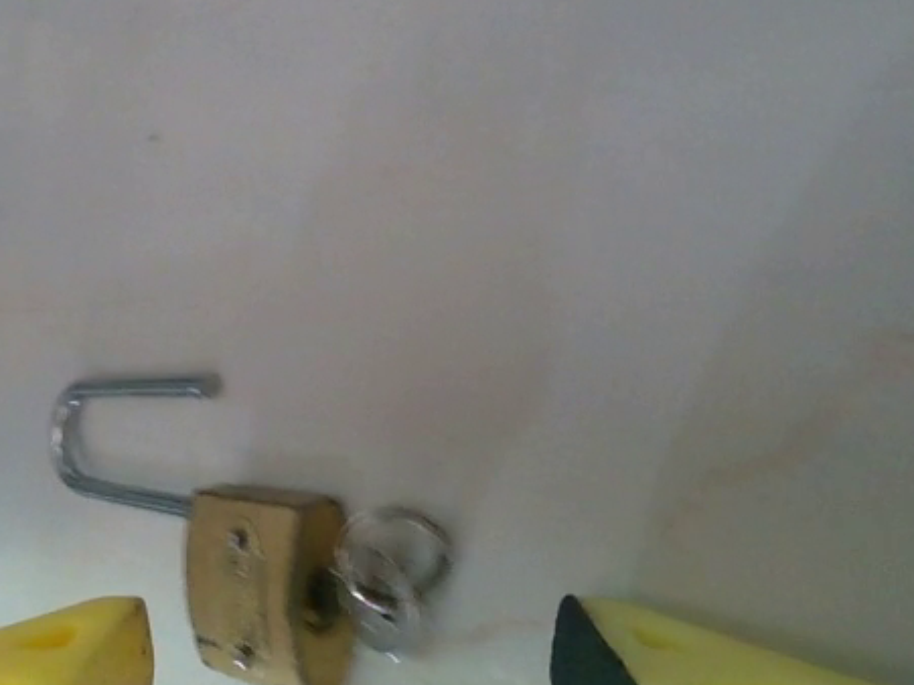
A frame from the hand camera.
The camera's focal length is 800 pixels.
Forward distance along the gripper's axis, fingertips to the padlock at 268,588? Roughly is fine. Tell me briefly. About 0.02 m, forward only.
For alignment with the padlock at 268,588, is a rightward move of the end effector required? Yes or no? no
